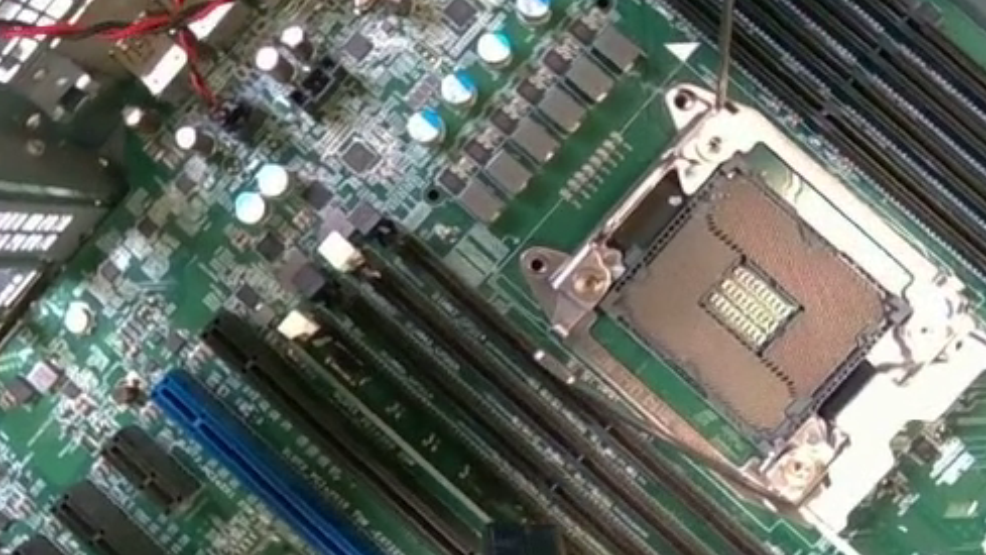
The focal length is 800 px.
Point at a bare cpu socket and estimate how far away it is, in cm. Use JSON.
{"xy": [753, 295], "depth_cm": 20.4}
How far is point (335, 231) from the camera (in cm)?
20.5
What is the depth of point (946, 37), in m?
0.196
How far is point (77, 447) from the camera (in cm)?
21.6
